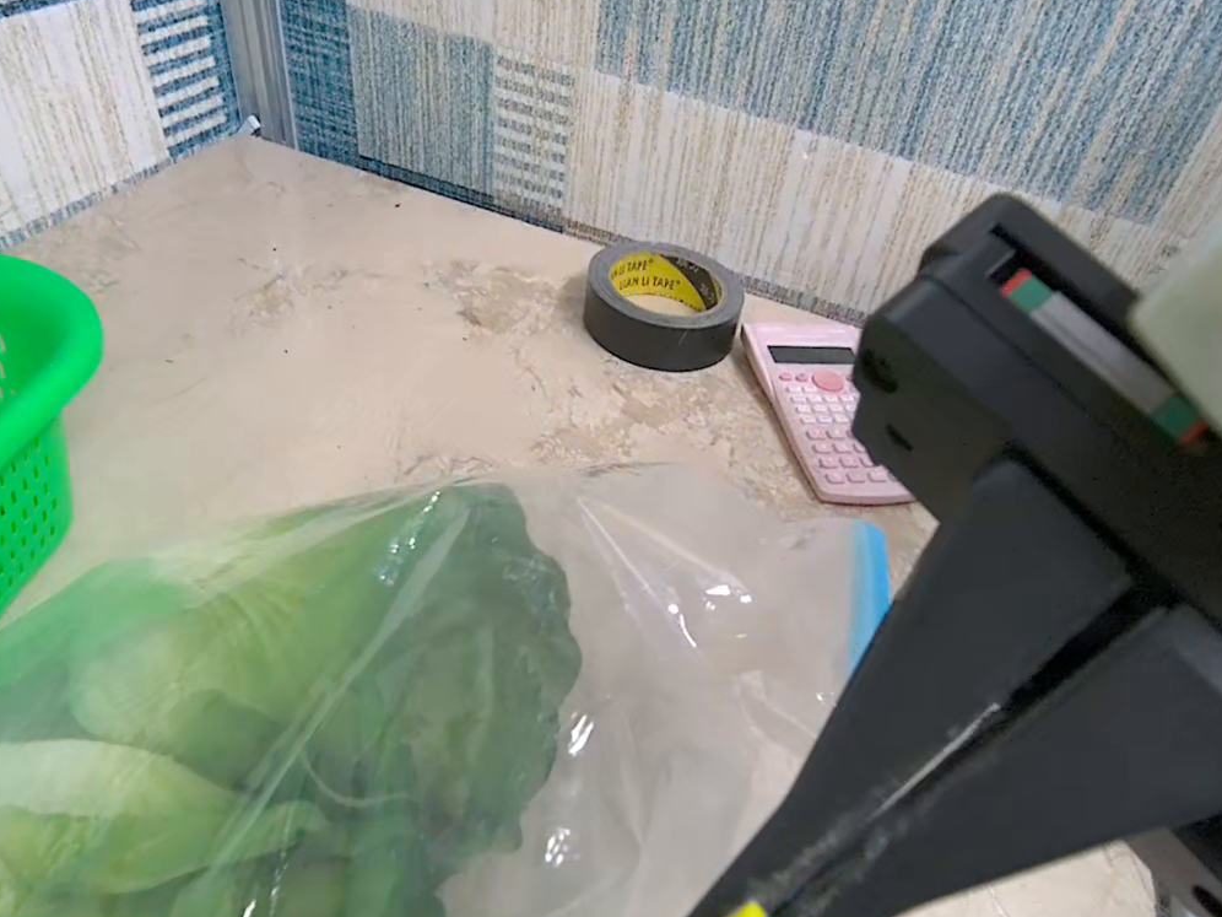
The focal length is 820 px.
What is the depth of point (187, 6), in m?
0.629
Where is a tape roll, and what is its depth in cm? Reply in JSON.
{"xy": [638, 269], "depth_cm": 57.5}
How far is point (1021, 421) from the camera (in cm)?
10.8
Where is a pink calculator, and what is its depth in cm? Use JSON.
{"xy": [801, 351], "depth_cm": 55.0}
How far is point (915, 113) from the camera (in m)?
0.549
